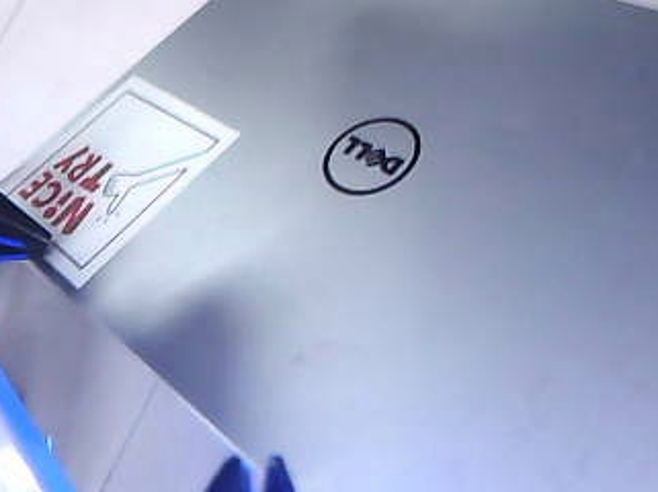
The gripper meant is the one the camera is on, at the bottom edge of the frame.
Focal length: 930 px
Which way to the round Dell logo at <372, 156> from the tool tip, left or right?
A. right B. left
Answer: A.
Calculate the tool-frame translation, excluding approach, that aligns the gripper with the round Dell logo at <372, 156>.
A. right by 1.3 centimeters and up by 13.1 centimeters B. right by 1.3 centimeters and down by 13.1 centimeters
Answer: B.
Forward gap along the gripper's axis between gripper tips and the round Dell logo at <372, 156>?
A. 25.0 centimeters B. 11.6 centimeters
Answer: A.
